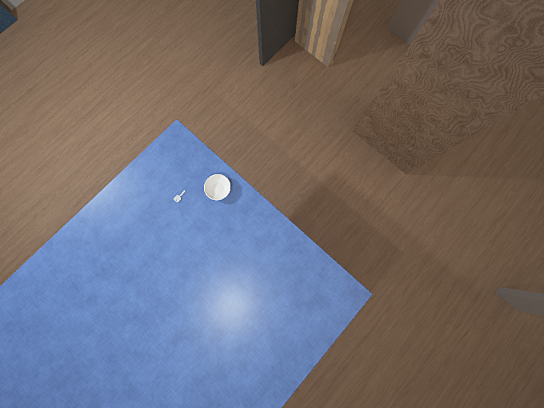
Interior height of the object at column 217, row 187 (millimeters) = 25
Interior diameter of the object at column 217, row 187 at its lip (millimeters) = 106
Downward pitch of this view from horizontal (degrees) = 80
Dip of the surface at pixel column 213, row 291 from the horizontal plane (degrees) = 0
